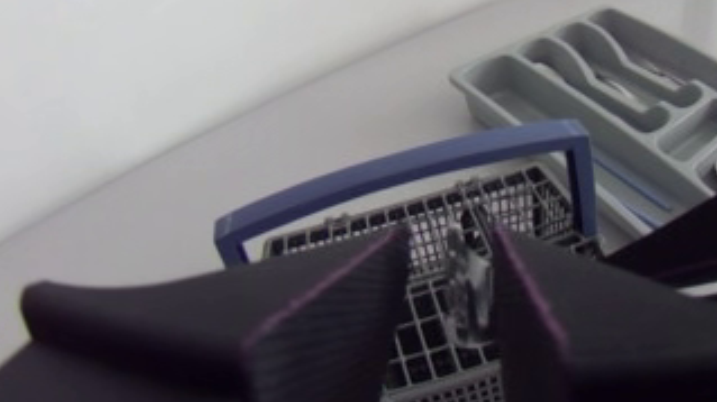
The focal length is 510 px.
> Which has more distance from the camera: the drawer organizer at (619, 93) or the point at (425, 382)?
My answer is the drawer organizer at (619, 93).
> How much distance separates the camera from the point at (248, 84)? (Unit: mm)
Somewhere near 747 millimetres.
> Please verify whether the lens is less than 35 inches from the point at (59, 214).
yes
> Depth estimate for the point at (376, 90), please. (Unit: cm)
Maybe 71.0 centimetres.
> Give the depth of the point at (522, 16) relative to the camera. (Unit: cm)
Roughly 77.2 centimetres.
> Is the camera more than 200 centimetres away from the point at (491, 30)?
no
